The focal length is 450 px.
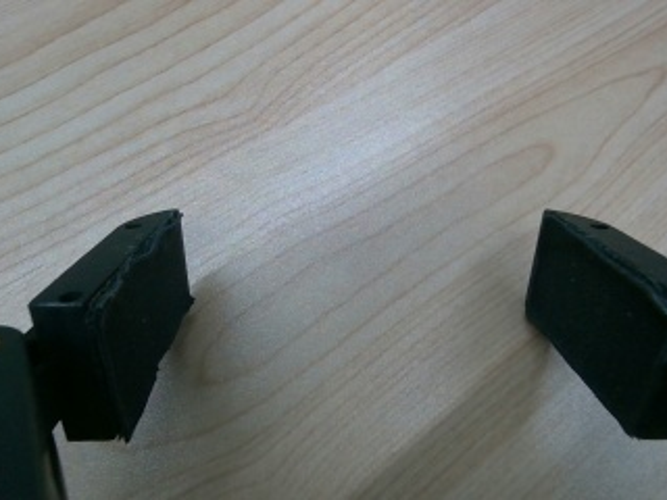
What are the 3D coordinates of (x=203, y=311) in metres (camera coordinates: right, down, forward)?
(-0.029, 0.014, 0.100)

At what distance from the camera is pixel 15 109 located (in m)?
0.12

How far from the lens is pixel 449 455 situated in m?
0.09

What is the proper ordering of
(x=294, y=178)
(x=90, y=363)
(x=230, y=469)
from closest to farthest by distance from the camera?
(x=90, y=363)
(x=230, y=469)
(x=294, y=178)

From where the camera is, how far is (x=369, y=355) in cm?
9.7

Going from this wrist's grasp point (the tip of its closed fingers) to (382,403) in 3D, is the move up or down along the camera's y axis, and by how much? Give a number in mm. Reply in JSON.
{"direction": "down", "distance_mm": 29}

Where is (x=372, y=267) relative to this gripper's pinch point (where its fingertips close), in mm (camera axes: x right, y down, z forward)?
(1, 2, -6)

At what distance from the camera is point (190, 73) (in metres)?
0.13

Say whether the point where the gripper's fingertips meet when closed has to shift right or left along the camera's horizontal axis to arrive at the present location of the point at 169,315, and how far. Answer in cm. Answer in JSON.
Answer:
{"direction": "left", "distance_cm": 3.8}

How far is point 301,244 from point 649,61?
118 mm

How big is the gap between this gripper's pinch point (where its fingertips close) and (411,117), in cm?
4.2

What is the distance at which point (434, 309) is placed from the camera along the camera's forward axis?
0.333 ft

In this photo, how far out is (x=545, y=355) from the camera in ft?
0.32

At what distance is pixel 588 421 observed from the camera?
0.302ft

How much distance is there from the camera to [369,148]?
119 mm

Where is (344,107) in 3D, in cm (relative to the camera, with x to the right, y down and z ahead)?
(0.3, -4.0, 12.5)

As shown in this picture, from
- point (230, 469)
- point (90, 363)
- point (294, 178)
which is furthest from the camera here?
point (294, 178)

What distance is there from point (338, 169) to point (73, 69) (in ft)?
0.28

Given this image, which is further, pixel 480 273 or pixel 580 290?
pixel 480 273

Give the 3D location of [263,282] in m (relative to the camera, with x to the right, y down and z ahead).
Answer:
(-0.016, 0.007, 0.103)

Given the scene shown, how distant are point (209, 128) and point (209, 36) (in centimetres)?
3.5

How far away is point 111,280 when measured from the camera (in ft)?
0.21

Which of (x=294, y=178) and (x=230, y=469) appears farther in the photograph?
(x=294, y=178)

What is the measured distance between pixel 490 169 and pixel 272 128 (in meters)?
0.06

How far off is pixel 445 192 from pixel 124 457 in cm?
9.2

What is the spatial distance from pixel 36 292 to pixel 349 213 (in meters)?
0.07
